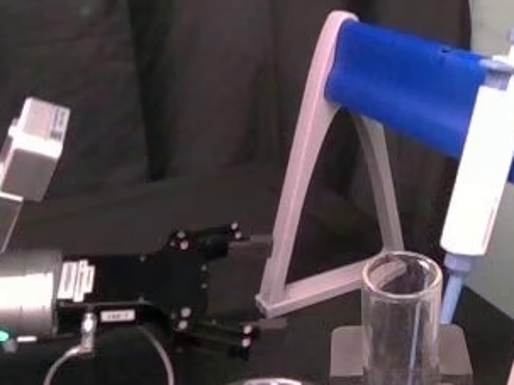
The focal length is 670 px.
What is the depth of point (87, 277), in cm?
45.0
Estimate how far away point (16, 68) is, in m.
0.791
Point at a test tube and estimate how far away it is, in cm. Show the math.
Location: (402, 282)
Edges: (363, 367), (437, 369)
Size in pixels = √((437 - 363)² + (369 - 367)²) = 74 px
Actual size ≈ 1.5 cm
Distance from the camera = focal length × actual size / size in pixels = 670 × 1.5 / 74 = 13.6 cm
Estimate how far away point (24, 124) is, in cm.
35.2
